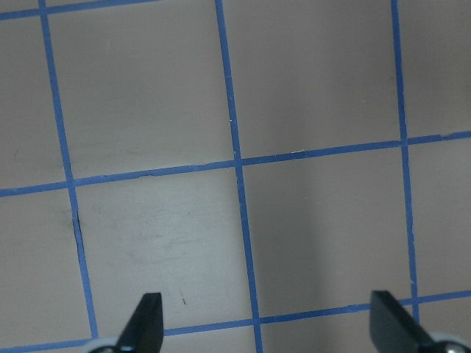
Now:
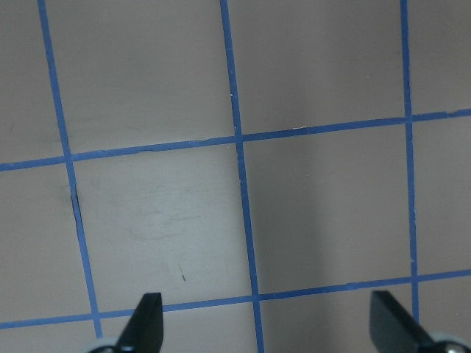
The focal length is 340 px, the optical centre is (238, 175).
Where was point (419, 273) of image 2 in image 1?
[419, 295]
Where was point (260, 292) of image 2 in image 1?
[260, 315]
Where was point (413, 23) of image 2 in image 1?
[406, 50]
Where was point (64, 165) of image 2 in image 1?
[66, 190]
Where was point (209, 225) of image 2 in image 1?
[209, 248]
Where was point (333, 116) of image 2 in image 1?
[330, 140]
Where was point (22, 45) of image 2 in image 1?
[27, 75]
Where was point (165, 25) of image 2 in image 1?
[166, 54]
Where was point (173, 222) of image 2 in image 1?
[173, 245]
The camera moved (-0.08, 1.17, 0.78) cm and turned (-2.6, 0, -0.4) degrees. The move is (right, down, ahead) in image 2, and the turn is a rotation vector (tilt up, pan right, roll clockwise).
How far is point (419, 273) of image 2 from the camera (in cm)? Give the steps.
In image 1: (419, 295)
Lens distortion: small
Corrected for the turn = (419, 295) rotated by (2.6, 0, 0.4) degrees = (416, 279)
Parallax in y = 279 - 273 = 6 px, too small to triangulate
Depth by eye ≈ 50.8 cm
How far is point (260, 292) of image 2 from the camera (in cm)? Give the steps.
In image 1: (260, 315)
Lens distortion: small
Corrected for the turn = (260, 315) rotated by (2.6, 0, 0.4) degrees = (259, 297)
Parallax in y = 297 - 292 = 5 px, too small to triangulate
Depth by eye ≈ 50.7 cm
